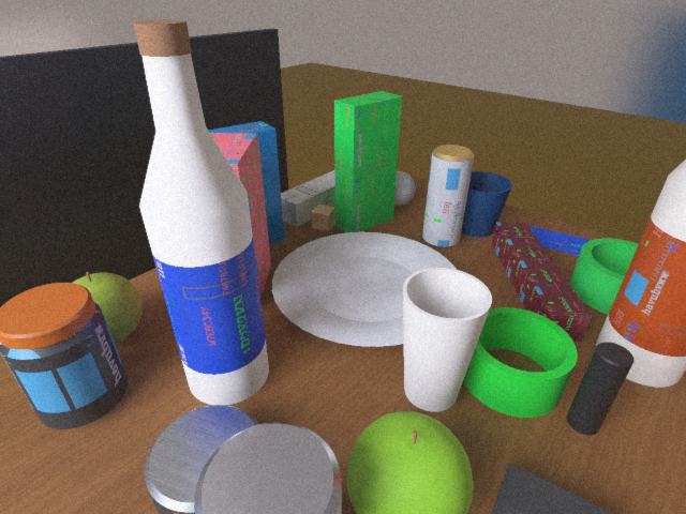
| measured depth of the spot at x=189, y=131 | 285mm |
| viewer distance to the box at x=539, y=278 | 495mm |
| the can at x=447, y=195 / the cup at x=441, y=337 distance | 287mm |
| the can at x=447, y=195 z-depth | 572mm |
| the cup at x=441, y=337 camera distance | 331mm |
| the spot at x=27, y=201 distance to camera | 690mm |
